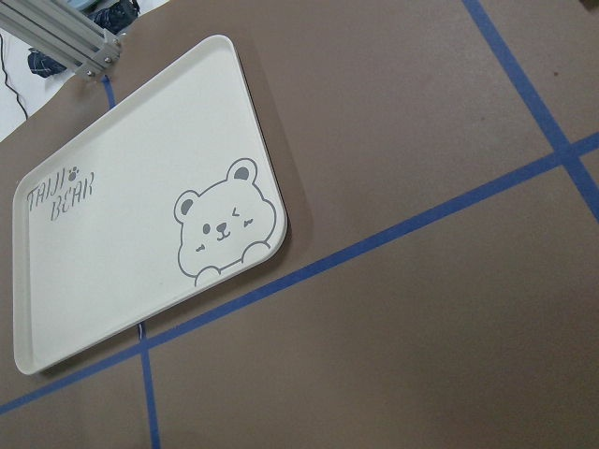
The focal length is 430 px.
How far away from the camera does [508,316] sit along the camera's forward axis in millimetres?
279

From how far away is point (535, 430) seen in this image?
258 millimetres

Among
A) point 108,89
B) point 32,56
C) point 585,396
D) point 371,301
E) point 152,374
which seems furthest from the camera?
point 32,56

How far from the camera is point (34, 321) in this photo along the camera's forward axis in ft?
1.685

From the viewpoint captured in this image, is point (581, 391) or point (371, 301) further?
point (371, 301)

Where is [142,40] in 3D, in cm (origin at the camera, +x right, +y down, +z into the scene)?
(-19.9, -23.0, 54.5)

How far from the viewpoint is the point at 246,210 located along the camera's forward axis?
0.400m

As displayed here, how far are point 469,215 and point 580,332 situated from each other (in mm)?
98

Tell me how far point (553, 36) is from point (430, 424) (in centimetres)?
28.2

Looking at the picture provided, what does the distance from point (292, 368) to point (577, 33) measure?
320mm

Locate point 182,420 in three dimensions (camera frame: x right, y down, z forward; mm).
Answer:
(-104, 174, 380)

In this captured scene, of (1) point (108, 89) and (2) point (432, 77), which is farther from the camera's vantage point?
(1) point (108, 89)

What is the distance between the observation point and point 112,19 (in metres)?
0.753

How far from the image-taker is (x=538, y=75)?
0.305 m

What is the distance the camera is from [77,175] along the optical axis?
542 millimetres

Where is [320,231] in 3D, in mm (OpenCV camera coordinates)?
(16, 7, 359)

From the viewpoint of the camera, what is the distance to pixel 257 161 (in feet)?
1.339

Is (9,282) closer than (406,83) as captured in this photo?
No

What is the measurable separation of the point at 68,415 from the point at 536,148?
500 millimetres

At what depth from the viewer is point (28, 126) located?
2.075 feet

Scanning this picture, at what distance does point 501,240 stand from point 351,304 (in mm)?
116

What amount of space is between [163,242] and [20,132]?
1.230 feet

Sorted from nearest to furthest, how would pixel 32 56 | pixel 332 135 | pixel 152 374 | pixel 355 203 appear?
pixel 355 203, pixel 332 135, pixel 152 374, pixel 32 56
